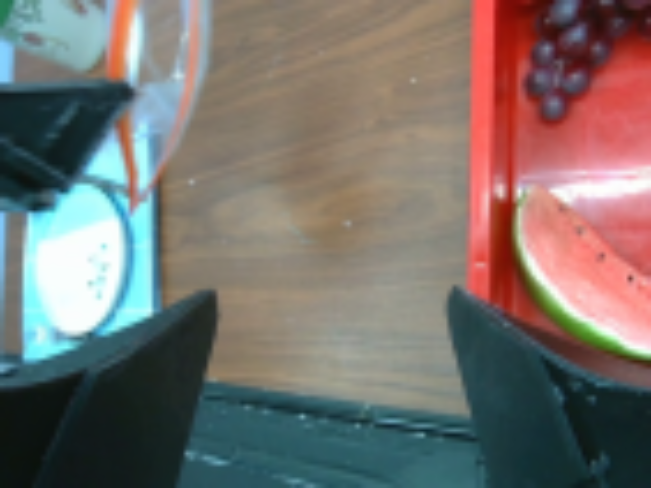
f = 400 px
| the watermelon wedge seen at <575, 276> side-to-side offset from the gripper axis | Right by 15.5 cm |
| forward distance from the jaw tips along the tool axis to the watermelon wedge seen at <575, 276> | 6.7 cm |
